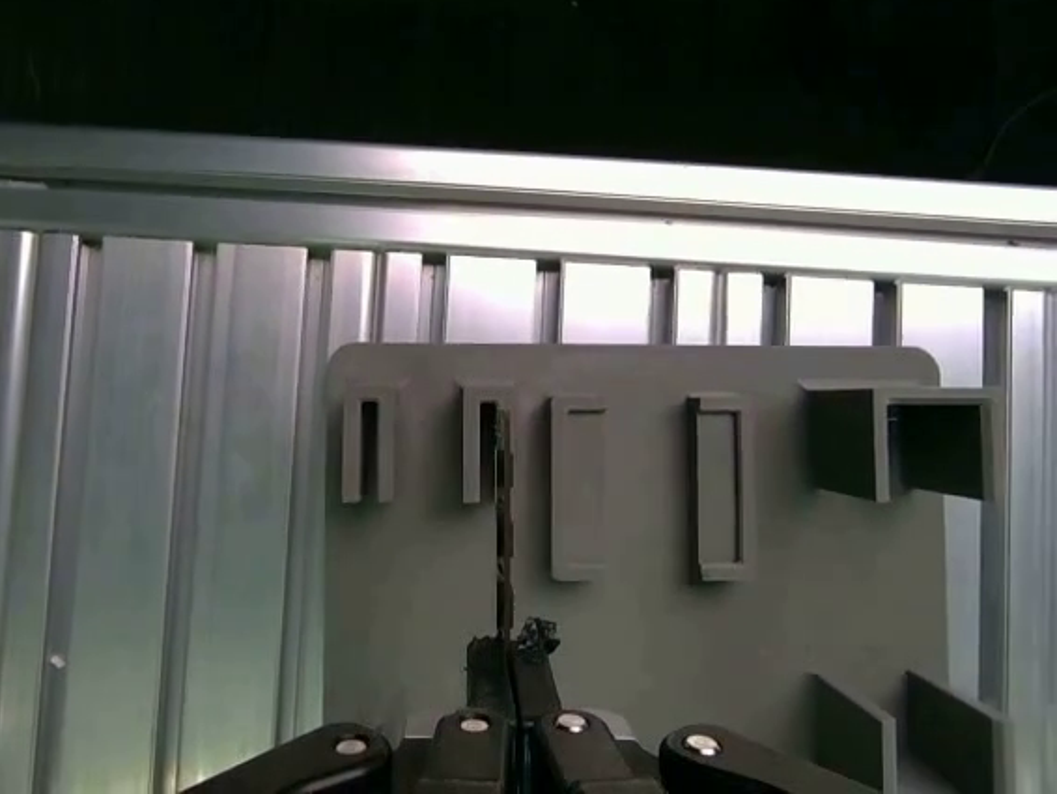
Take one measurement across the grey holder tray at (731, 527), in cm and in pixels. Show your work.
Actual size: about 20.6 cm
Edges: (328, 565), (944, 569)
Size in pixels = sqrt((944 - 328)^2 + (569 - 565)^2) = 616 px
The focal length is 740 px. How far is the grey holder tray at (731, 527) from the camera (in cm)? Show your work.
Distance = focal length * actual size / size in pixels = 740 * 20.6 / 616 = 24.7 cm
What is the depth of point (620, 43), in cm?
100.3
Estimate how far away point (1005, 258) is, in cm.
25.9
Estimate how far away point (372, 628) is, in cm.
24.2
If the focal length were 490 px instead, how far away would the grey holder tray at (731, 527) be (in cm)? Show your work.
Distance = focal length * actual size / size in pixels = 490 * 20.6 / 616 = 16.4 cm
